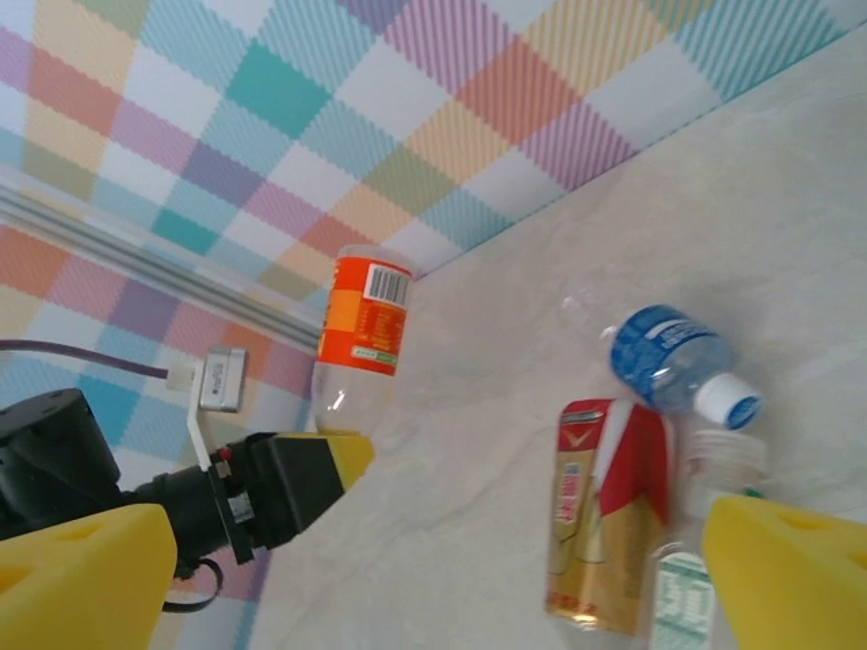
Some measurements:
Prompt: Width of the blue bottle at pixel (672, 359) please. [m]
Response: 0.061 m.

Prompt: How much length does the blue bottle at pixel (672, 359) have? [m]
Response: 0.096 m.

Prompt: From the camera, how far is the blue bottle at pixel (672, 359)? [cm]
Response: 33.3 cm.

